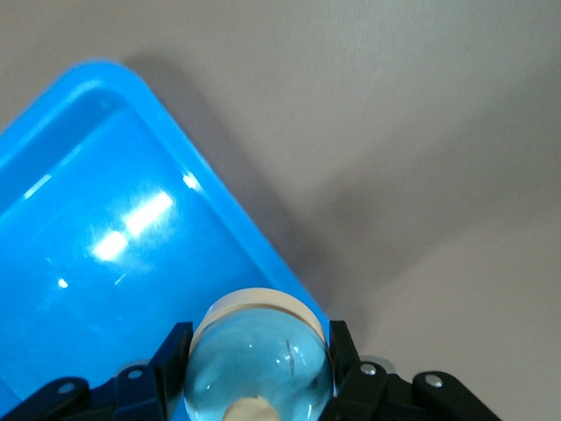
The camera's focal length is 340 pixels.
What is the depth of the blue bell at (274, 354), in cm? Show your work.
Real size ≈ 5.4 cm
Edges: (188, 354), (329, 354)
Size in the image = 329 - 188 = 141 px
Distance from the camera = focal length * real size / size in the image = 340 * 5.4 / 141 = 13.0 cm
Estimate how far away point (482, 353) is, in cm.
25.0
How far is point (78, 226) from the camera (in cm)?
24.6
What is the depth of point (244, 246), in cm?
21.1
